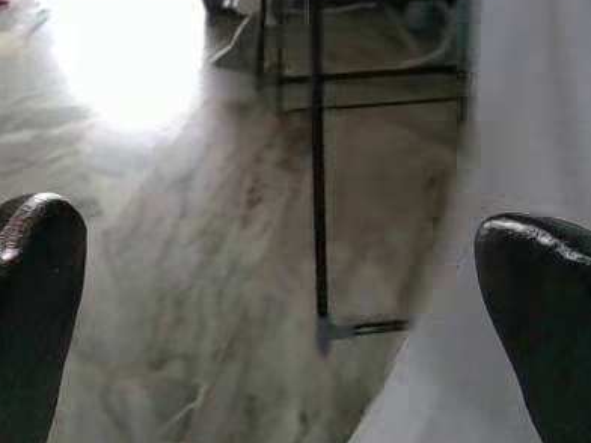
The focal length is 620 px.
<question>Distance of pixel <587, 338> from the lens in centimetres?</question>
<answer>7.6 cm</answer>
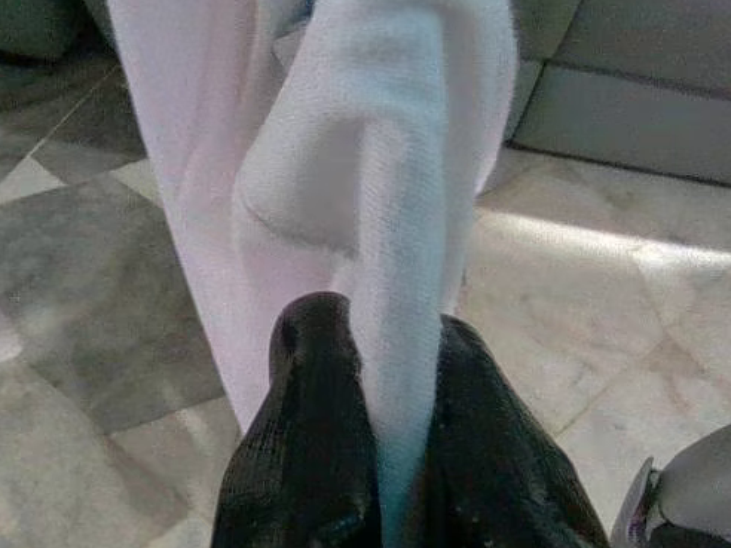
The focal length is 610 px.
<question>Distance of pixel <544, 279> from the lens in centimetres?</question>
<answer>91.8 cm</answer>
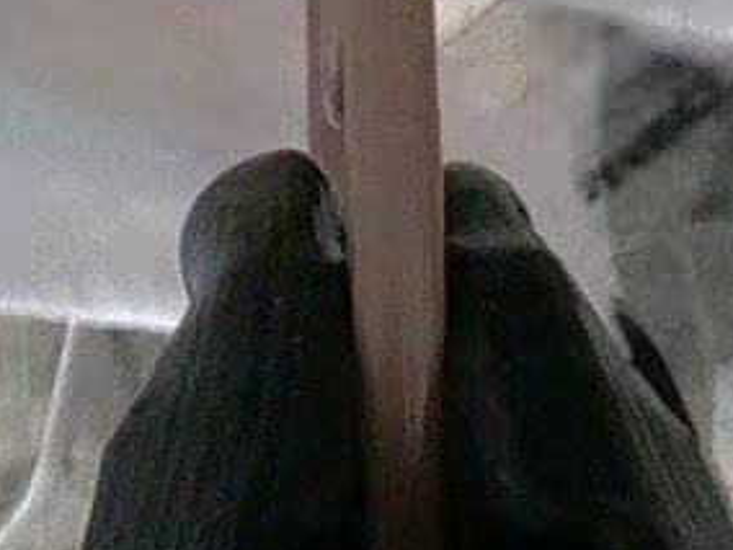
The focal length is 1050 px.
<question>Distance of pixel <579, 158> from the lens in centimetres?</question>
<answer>74.0 cm</answer>
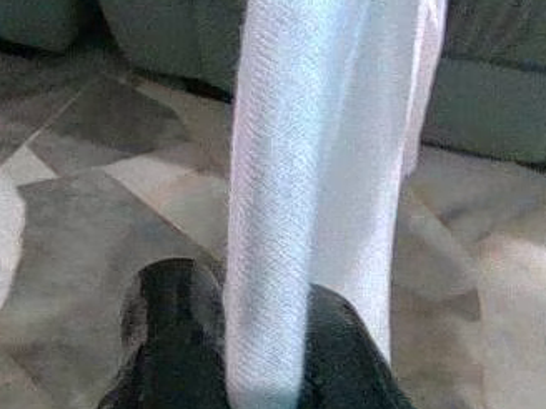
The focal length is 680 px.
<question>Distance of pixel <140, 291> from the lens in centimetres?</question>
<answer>8.2 cm</answer>
